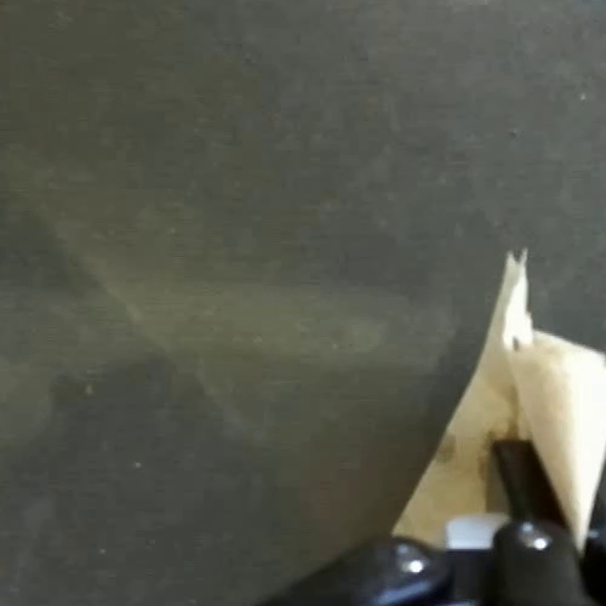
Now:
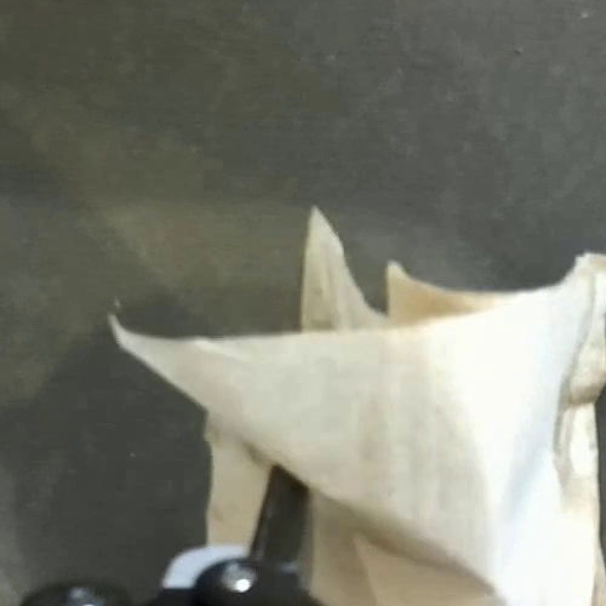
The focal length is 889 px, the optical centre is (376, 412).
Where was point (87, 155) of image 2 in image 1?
[61, 234]
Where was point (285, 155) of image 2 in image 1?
[268, 237]
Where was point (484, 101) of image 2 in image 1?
[478, 184]
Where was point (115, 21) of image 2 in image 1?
[93, 96]
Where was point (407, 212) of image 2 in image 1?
[397, 299]
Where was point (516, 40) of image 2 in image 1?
[512, 122]
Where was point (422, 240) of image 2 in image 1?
[412, 329]
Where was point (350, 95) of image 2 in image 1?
[338, 176]
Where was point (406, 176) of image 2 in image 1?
[396, 261]
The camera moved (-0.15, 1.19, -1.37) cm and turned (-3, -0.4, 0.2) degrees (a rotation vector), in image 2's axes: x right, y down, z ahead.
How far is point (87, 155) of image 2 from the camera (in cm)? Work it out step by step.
Same point in image 1: (61, 234)
Lens distortion: small
Corrected for the turn = (61, 234) rotated by (3, 0.4, -0.2) degrees = (64, 187)
Shift in y = 187 - 155 = 32 px
Pixels from centre = 187 - 412 = -225 px
Depth = (focal length × move down - pixels from centre × move ahead) / shift = (889 × 1.19 - (-225) × (-1.37)) / 32 = (1057.91 - 308.25) / 32 = 749.66 / 32 = 23.4 cm
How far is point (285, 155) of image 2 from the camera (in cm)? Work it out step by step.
Same point in image 1: (268, 237)
Lens distortion: small
Corrected for the turn = (268, 237) rotated by (3, 0.4, -0.2) degrees = (272, 189)
Shift in y = 189 - 155 = 34 px
Pixels from centre = 189 - 412 = -223 px
Depth = (focal length × move down - pixels from centre × move ahead) / shift = (889 × 1.19 - (-223) × (-1.37)) / 34 = (1057.91 - 305.51) / 34 = 752.4 / 34 = 22.1 cm
